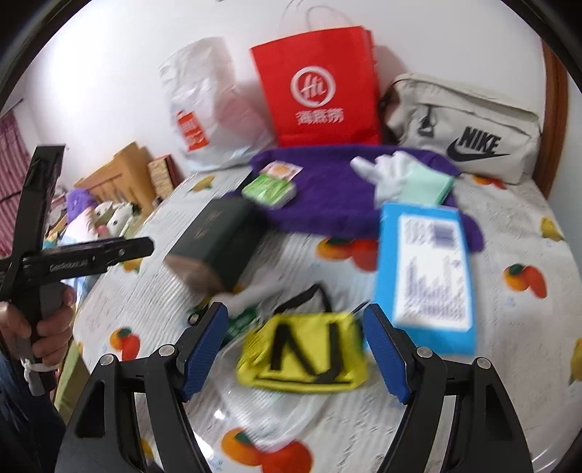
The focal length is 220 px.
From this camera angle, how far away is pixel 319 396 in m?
0.162

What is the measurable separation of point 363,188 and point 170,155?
31.52 inches

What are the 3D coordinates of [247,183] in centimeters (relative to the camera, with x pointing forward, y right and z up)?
(38.1, -8.6, 11.4)

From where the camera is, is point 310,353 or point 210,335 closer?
point 210,335

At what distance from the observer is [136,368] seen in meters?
0.060

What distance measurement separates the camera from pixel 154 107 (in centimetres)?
59.7

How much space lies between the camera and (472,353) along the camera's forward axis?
0.108 metres

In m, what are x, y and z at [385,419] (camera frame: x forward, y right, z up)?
(0.133, 0.074, -0.142)

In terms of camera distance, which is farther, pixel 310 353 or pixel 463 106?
pixel 463 106

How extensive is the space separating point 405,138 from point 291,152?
236mm

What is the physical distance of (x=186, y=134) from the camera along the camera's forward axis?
43.2 centimetres

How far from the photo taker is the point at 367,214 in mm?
249

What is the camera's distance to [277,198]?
33.3 cm

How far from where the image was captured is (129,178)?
77.4 centimetres

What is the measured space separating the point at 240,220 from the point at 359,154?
26.7 cm

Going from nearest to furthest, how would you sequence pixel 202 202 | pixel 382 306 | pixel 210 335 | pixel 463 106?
pixel 210 335 → pixel 382 306 → pixel 463 106 → pixel 202 202

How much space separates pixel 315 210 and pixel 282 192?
0.291 ft

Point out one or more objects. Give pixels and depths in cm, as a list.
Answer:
- blue tissue pack [425, 277]: 15.5 cm
- beige Nike bag [466, 127]: 26.7 cm
- yellow pouch [302, 358]: 17.1 cm
